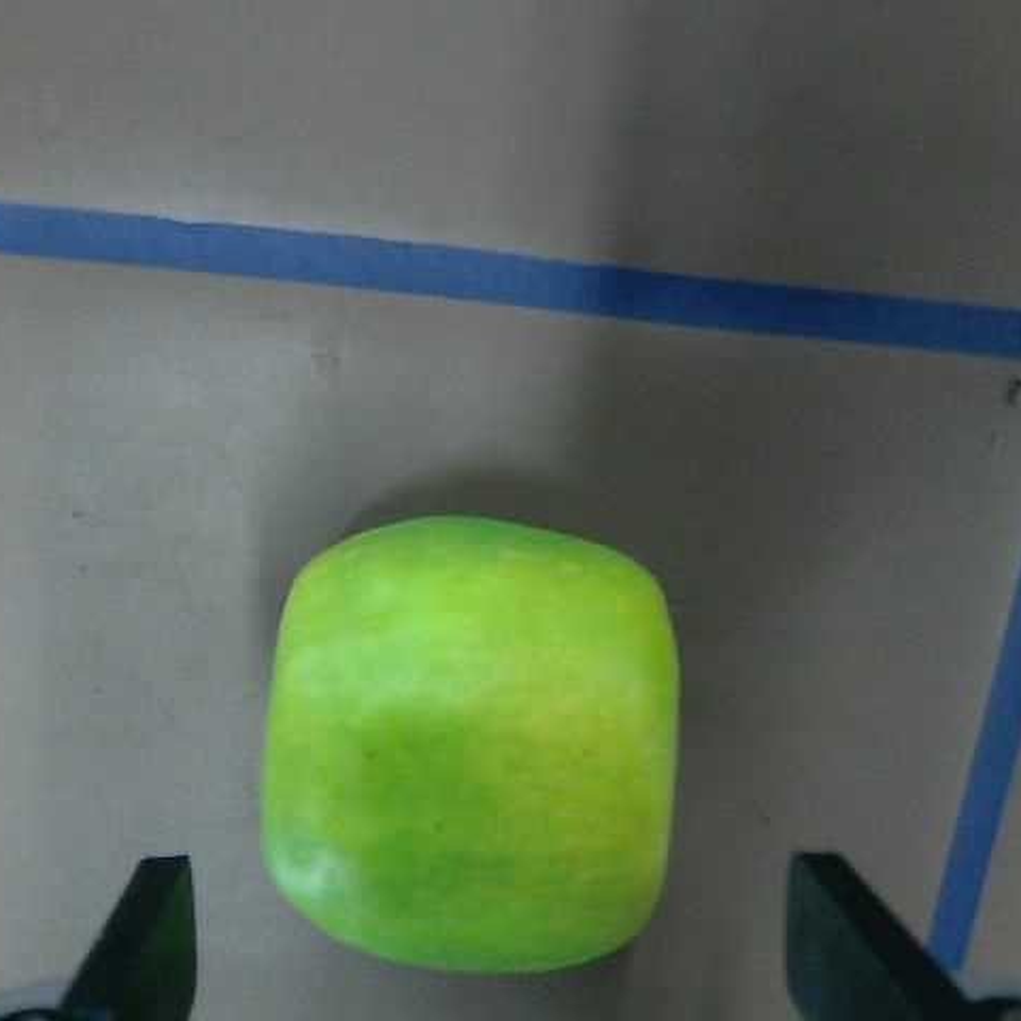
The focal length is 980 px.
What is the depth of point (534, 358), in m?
0.20
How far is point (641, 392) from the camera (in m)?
0.20
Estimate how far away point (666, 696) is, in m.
0.15
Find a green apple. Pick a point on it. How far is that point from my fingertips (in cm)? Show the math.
Where the fingertips would meet: pixel (494, 867), depth ≈ 16.0 cm
Green apple: pixel (471, 734), depth ≈ 14.5 cm
Forward = object depth − fingertip depth = 14.5 − 16.0 = -1.5 cm
Right of the fingertips ≈ -0.5 cm
Down from the fingertips ≈ -2.5 cm
Distance = √(forward² + right² + down²) = √((-1.5)² + (-0.5)² + (-2.5)²) = 3.0 cm
